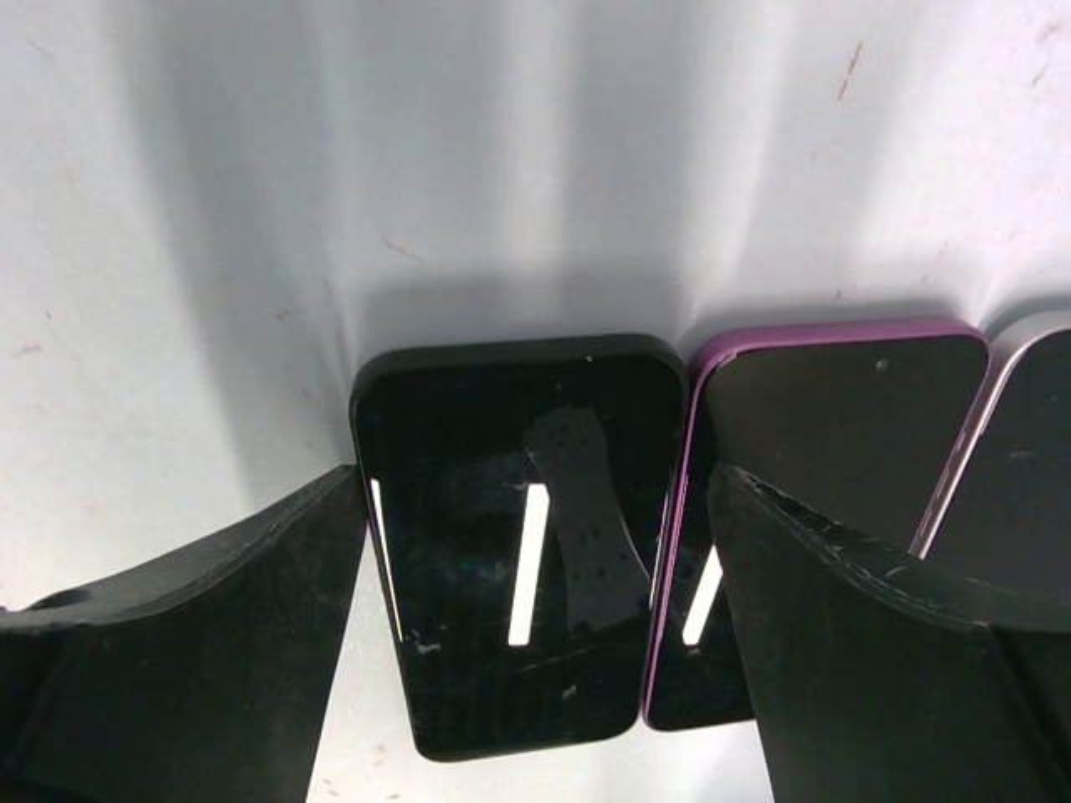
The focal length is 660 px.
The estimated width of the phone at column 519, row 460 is 7.1 cm.
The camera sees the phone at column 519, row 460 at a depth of 15.0 cm.
